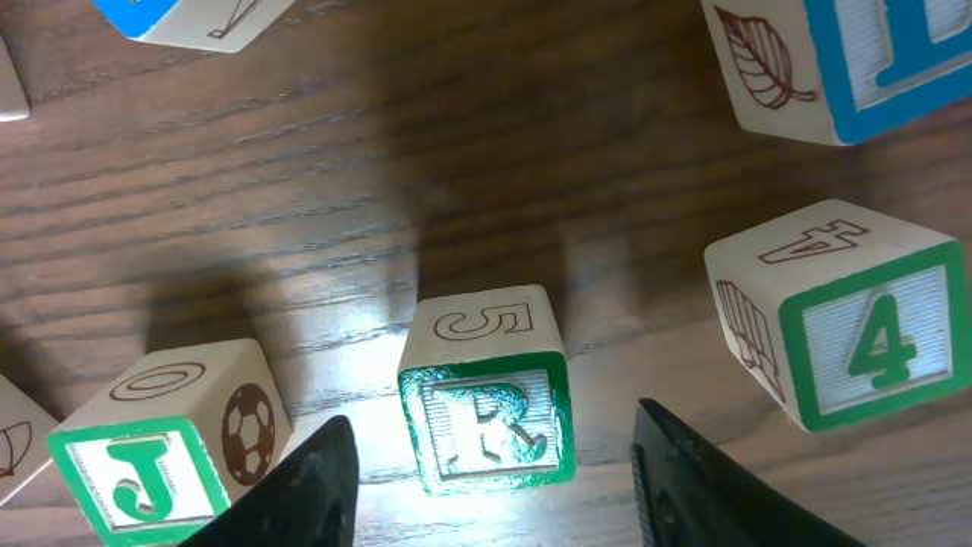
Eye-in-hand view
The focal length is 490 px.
Q1. How far off is the cube at pixel column 483, row 388 from whoever took this picture in meters?
A1. 0.088 m

Q2. Grasp planning: width of the cube at pixel column 483, row 388 in meters?
A2. 0.030 m

